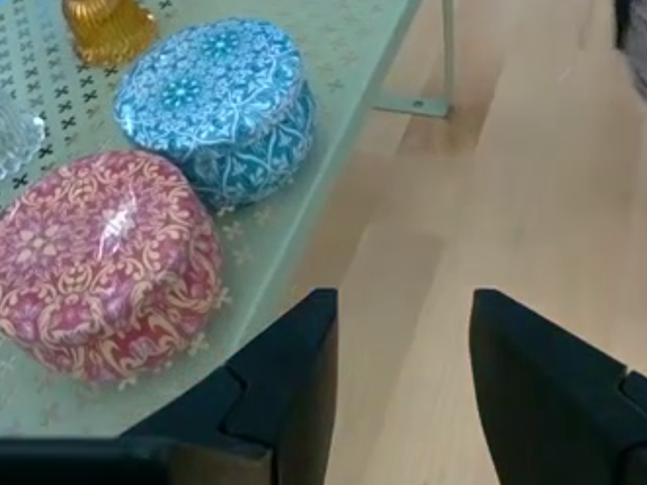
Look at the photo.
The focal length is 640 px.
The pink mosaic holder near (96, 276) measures 5.7 centimeters across.
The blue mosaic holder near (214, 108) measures 6.3 centimeters across.
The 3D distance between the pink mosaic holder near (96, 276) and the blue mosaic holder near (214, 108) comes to 6.1 centimeters.
